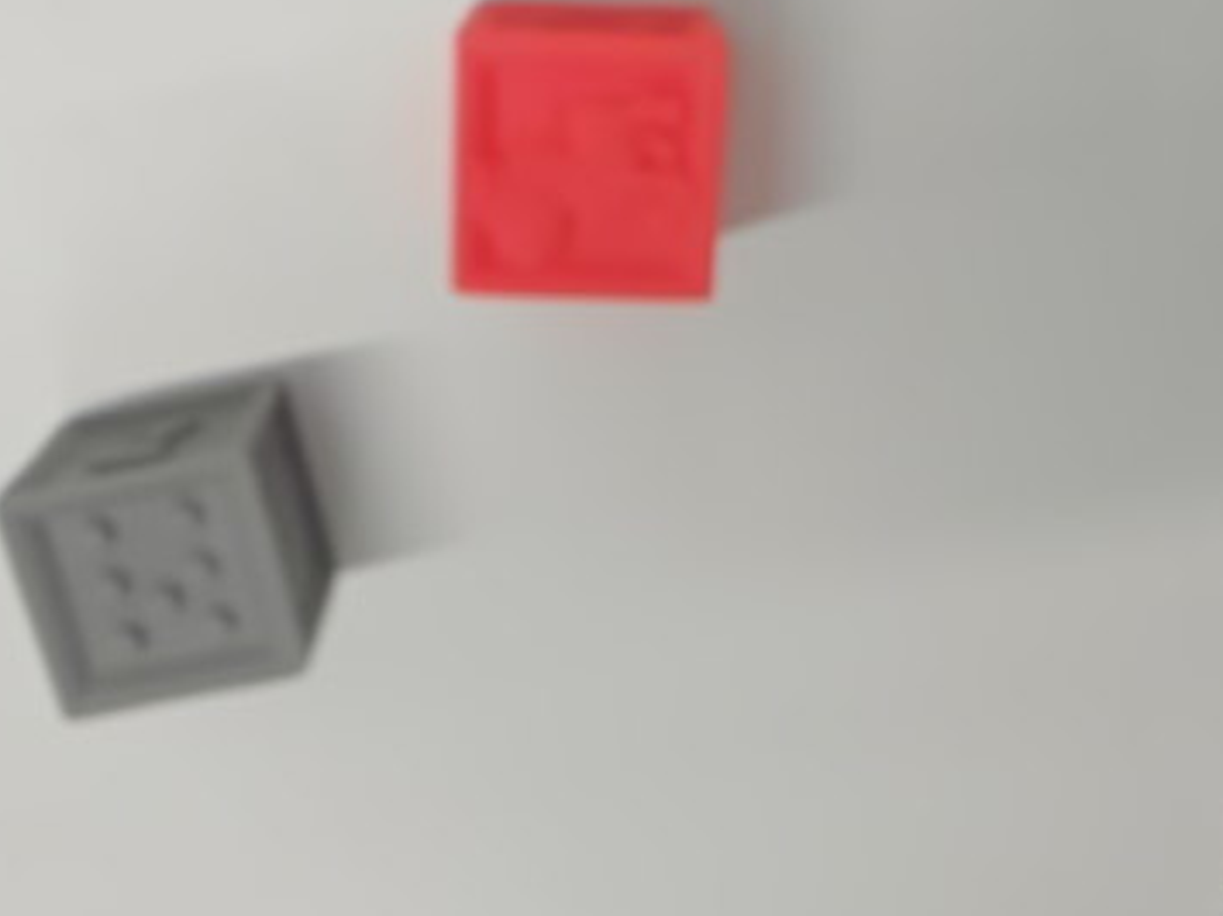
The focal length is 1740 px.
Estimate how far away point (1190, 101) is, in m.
0.394
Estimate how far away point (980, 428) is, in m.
0.416
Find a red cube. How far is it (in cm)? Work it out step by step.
Position in the image: (594, 108)
Endpoints: (456, 148), (721, 155)
Size in pixels = √((721 - 456)² + (155 - 148)²) = 265 px
Physical size ≈ 5.3 cm
Depth = focal length × physical size / size in pixels = 1740 × 5.3 / 265 = 34.8 cm
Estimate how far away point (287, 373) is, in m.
0.414
